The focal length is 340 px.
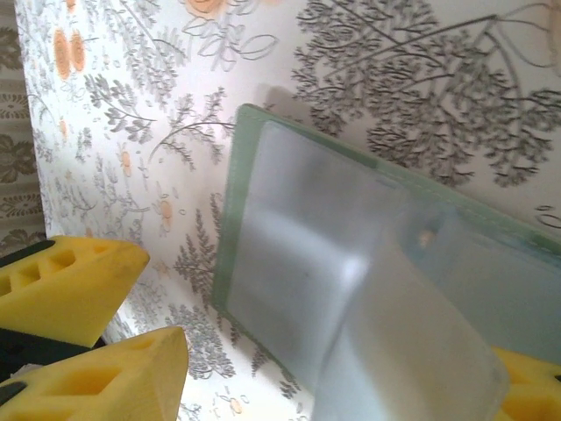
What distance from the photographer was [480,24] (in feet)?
0.27

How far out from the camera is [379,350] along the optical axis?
0.303 feet

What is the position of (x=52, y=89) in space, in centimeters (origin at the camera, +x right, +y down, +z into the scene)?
(-22.3, -11.7, 32.6)

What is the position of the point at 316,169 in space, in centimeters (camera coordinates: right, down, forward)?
(1.2, -1.4, 11.9)

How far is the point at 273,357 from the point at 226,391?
0.224 ft

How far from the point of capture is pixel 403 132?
0.326 ft

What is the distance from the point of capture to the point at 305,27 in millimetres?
116

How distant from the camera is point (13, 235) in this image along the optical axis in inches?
19.94

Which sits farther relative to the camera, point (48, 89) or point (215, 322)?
point (48, 89)

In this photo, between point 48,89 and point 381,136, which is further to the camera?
point 48,89

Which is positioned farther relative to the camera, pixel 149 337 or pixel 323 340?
pixel 323 340

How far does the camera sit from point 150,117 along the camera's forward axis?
0.663 feet

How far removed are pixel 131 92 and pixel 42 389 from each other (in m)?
0.19

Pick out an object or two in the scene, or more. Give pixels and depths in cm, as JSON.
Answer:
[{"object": "holder", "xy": [403, 351], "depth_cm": 8.3}]

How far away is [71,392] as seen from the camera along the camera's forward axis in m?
0.07

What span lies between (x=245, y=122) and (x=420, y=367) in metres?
0.10

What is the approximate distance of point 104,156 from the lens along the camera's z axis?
10.38 inches

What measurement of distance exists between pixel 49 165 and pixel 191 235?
0.29 metres
